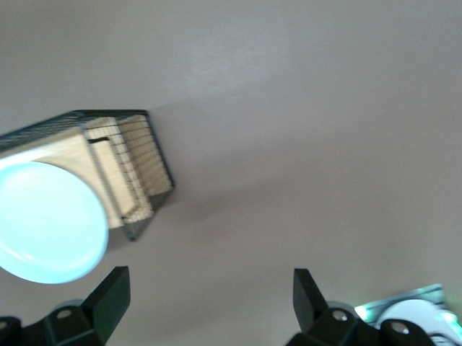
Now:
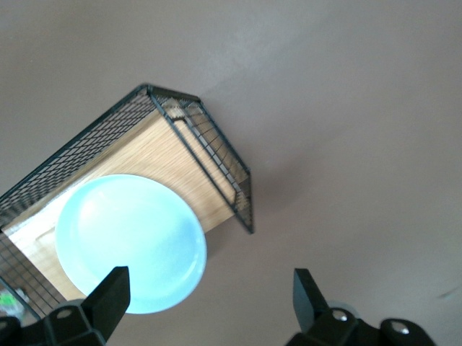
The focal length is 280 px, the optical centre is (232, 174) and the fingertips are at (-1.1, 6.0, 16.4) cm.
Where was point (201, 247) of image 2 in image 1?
[101, 240]
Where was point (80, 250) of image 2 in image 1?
out of view
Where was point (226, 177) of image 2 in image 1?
[133, 192]
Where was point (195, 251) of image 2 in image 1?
[96, 242]
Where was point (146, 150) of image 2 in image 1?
[77, 150]
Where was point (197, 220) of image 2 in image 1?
[104, 217]
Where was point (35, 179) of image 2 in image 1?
out of view
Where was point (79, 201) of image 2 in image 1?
[3, 177]
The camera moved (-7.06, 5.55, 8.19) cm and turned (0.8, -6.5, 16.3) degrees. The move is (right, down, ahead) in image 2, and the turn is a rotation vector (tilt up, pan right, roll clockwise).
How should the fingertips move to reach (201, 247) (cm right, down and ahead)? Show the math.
Same point in image 1: (101, 240)
Lens distortion: small
Corrected for the turn = (101, 240) rotated by (-0.8, 6.5, -16.3) degrees = (160, 270)
Disparity in x = 160 − 201 = -41 px
Pixels from centre = 160 − 232 = -72 px
Depth = (focal length × move right − pixels from centre × move ahead) ÷ disparity = (280 × (-7.06) − (-72) × 8.19) ÷ (-41) = (-1976.8 − (-589.68)) ÷ (-41) = -1387.12 ÷ (-41) = 33.8 cm
Right of the camera = (x − centre x) × depth ÷ focal length = (201 − 232) × 33.8 ÷ 280 = -3.7 cm
Down from the camera = (y − centre y) × depth ÷ focal length = (247 − 174) × 33.8 ÷ 280 = 8.8 cm
From the fingertips = (right, down, depth) − fingertips = (-3.7, 8.8, 33.8) − (-1.1, 6.0, 16.4) = (-2.6, 2.8, 17.4) cm
Between the fingers? no
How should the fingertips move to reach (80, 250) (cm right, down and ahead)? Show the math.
Same point in image 1: out of view, so can't triangulate
Depth ≈ 35.4 cm
Right of the camera ≈ -19.5 cm
Down from the camera ≈ 9.8 cm
From the fingertips = (right, down, depth) − fingertips = (-19.5, 9.8, 35.4) − (-1.1, 6.0, 16.4) = (-18.4, 3.8, 19.0) cm
Between the fingers? no
